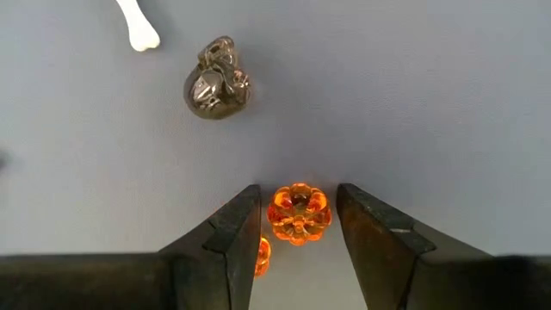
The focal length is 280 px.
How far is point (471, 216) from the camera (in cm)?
9.6
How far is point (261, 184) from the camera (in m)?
0.098
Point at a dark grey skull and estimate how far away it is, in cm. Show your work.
Pixel: (216, 86)
Endpoints: (201, 51), (228, 115)
Size in the image = √((228 - 201)² + (115 - 51)²) = 69 px
Actual size ≈ 1.9 cm
Distance from the camera = focal length · actual size / size in the image = 280 · 1.9 / 69 = 7.7 cm
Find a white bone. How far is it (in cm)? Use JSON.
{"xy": [139, 27], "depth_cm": 8.2}
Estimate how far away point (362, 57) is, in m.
0.083
